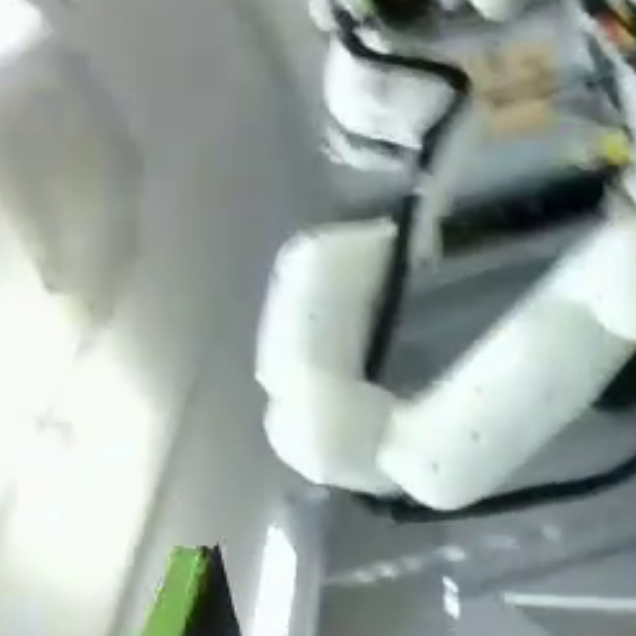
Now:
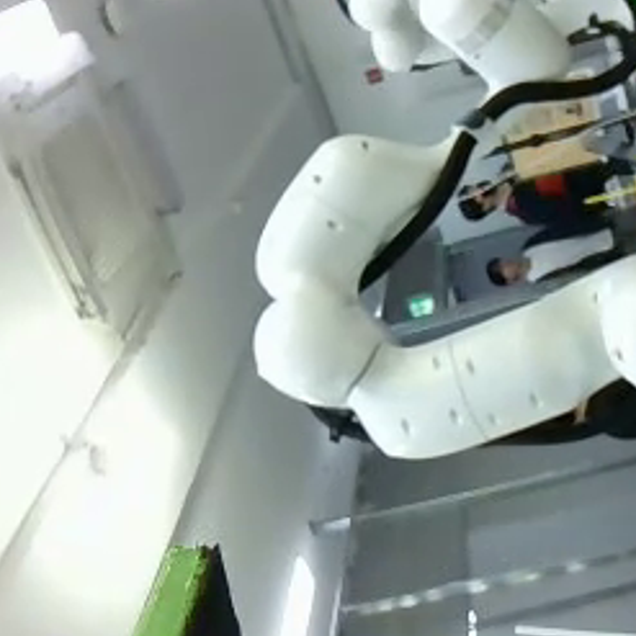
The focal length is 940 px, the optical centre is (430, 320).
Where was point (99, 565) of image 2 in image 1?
[74, 543]
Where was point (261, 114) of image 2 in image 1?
[224, 82]
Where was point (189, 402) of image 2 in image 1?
[161, 376]
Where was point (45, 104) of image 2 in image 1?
[5, 78]
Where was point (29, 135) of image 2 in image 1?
out of view
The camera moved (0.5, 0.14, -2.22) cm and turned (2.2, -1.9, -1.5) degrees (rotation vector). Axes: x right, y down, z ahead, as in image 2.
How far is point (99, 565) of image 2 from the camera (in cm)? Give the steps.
Same point in image 1: (74, 543)
Lens distortion: too large to triangulate
Estimated depth ≈ 251.9 cm
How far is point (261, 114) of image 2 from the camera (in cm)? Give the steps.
Same point in image 1: (224, 82)
Lens distortion: too large to triangulate
Estimated depth ≈ 487.0 cm
